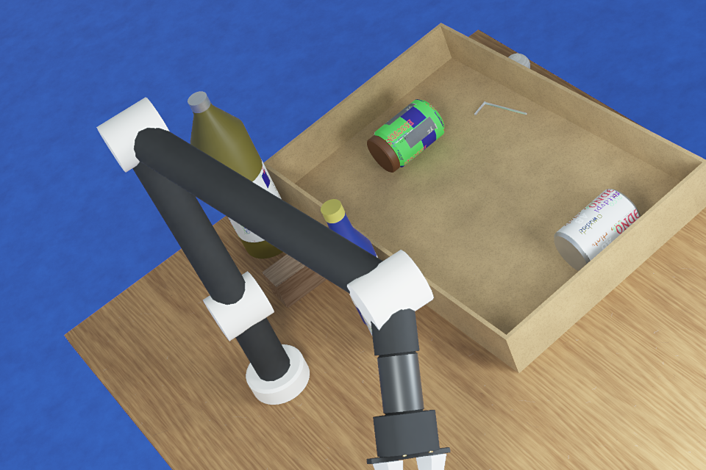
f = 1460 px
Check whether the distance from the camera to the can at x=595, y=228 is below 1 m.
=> No.
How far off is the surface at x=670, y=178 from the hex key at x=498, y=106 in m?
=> 0.35
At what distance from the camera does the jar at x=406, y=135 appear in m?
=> 2.32
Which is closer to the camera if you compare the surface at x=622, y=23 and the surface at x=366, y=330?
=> surface at x=366, y=330
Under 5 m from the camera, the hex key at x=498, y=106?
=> Yes.
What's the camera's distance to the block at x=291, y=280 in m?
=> 2.21
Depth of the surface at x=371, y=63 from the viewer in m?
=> 4.08
